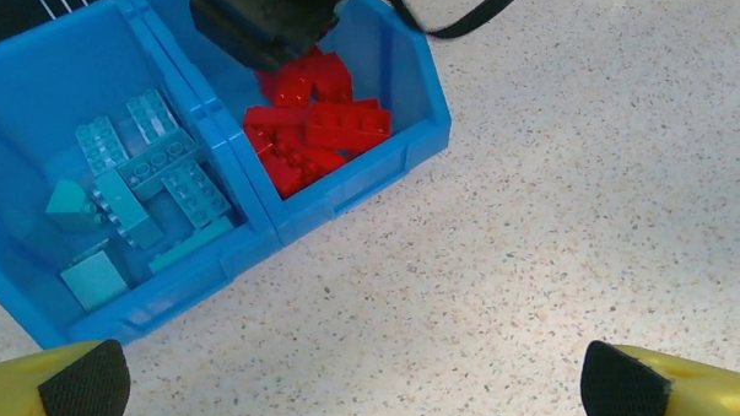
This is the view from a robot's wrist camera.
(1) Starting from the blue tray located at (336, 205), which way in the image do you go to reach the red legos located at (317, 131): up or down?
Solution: up
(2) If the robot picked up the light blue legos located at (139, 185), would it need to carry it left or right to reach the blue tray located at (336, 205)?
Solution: right
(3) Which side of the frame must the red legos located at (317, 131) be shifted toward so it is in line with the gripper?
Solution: right
